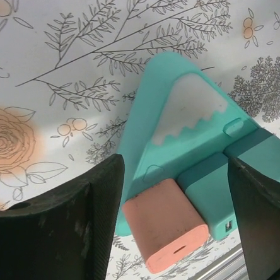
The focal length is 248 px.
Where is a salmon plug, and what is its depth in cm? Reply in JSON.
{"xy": [166, 226], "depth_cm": 14.6}
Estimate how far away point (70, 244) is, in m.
0.076
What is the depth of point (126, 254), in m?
0.238
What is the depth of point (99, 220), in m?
0.104
